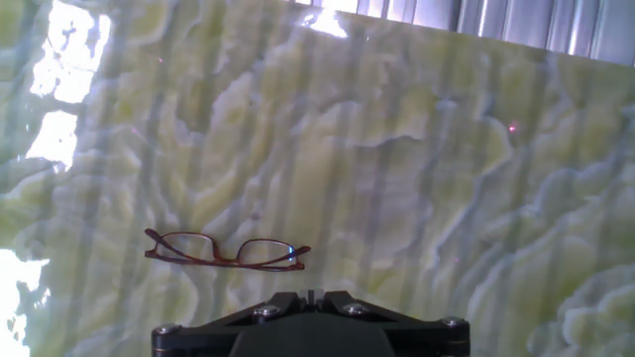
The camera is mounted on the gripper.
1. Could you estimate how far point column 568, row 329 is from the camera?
370 millimeters.
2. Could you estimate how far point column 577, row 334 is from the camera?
371 millimeters.
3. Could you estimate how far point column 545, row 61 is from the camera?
368 millimeters.
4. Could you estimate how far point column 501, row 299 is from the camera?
370 millimeters.
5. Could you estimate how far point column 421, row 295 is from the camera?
370 millimeters.
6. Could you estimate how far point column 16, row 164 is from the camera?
369 millimeters.
